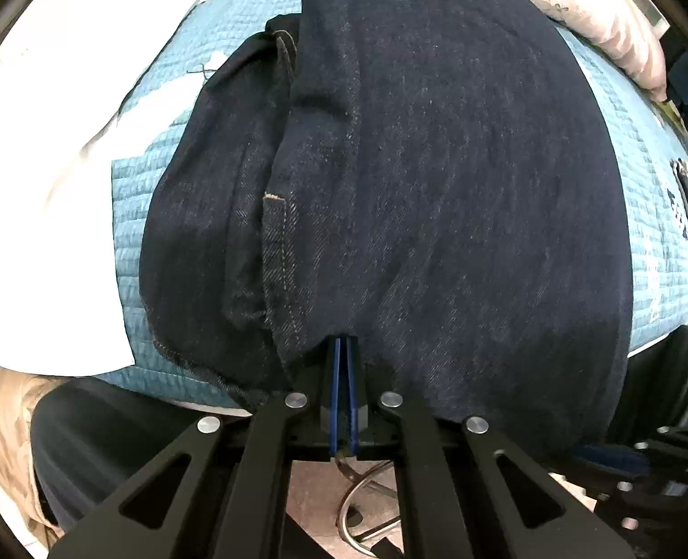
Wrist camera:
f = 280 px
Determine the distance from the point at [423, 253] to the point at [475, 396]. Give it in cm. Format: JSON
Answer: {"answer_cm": 8.9}
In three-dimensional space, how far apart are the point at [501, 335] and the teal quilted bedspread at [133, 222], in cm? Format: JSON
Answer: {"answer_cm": 25.2}
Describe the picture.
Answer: A black gripper reaches toward dark denim fabric lying on a light blue quilted cover, with white fabric to the left and part of a metal chair or stand below.
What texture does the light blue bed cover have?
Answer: The light blue cover has a quilted texture with rows of stitching.
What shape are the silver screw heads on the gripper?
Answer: Round
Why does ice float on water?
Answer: Ice floats because it is less dense than liquid water.
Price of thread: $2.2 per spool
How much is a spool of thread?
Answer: A spool of thread costs $2.2.
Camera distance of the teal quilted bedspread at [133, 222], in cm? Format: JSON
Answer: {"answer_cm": 15.1}
